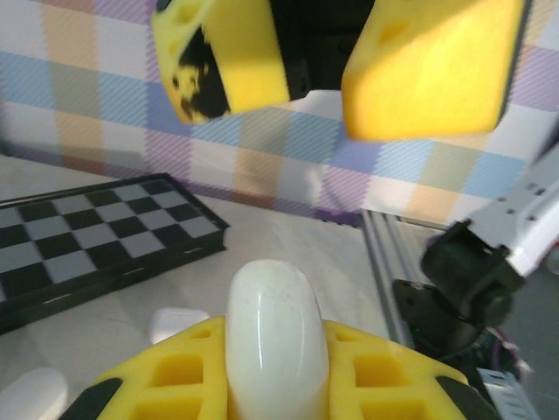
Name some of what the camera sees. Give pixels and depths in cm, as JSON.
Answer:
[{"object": "white oval charging case", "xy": [278, 337], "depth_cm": 6.0}]

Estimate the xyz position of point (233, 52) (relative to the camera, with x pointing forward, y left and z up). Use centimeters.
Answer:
(10.4, 1.2, 4.8)

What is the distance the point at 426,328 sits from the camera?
39.3 cm

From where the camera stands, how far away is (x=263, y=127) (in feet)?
2.065

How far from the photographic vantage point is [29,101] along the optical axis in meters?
0.637

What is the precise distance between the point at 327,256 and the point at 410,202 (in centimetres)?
25.6

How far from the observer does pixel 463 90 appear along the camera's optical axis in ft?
0.219

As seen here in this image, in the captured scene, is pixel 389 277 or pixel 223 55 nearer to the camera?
pixel 223 55

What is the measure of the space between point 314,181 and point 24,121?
57.4 cm

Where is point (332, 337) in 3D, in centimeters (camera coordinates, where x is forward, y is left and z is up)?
(7.4, -1.2, -2.7)

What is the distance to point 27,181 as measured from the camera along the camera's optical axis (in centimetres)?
55.3

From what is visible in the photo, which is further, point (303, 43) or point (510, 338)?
point (510, 338)

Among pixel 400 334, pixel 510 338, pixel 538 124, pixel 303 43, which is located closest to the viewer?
pixel 303 43

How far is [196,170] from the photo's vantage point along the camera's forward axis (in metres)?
0.681

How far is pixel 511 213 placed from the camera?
0.329 m

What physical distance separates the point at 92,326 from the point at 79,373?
5.2 cm

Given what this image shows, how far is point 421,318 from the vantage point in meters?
0.408

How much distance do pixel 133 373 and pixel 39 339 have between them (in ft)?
1.131
